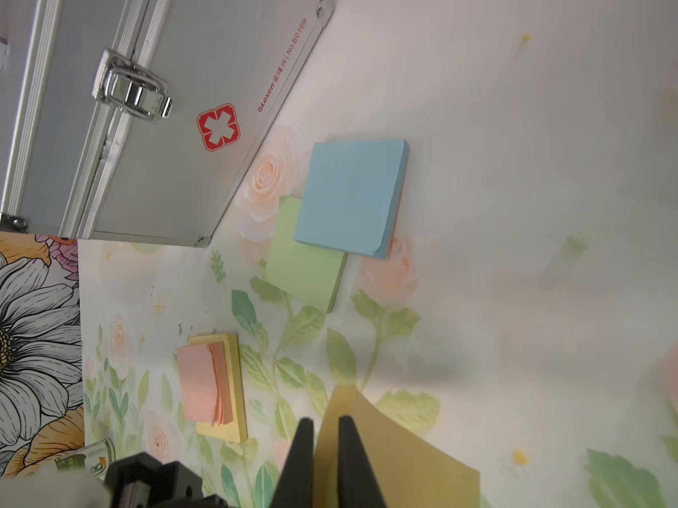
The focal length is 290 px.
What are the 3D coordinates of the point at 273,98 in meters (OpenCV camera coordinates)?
(-0.062, -0.134, 0.267)

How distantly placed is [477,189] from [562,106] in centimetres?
5.8

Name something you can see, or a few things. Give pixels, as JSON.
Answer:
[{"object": "yellow page", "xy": [401, 457]}]

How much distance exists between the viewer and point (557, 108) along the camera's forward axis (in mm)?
174

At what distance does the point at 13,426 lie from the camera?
1.526 ft

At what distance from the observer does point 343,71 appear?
24.8cm

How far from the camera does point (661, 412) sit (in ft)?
0.482

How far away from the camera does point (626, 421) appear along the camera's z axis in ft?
0.501

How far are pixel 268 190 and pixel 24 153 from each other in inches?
6.81

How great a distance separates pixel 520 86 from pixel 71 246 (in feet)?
2.604

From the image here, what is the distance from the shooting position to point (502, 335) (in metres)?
0.181

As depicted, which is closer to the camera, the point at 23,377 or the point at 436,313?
the point at 436,313

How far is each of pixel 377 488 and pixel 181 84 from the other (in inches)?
9.92

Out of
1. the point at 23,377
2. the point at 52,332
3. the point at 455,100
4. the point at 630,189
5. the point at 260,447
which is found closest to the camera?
the point at 630,189

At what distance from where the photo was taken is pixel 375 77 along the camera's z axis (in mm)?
233

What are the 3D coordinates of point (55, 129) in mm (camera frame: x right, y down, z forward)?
(-184, -76, 178)

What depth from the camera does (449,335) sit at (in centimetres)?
19.7

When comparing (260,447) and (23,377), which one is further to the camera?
(23,377)
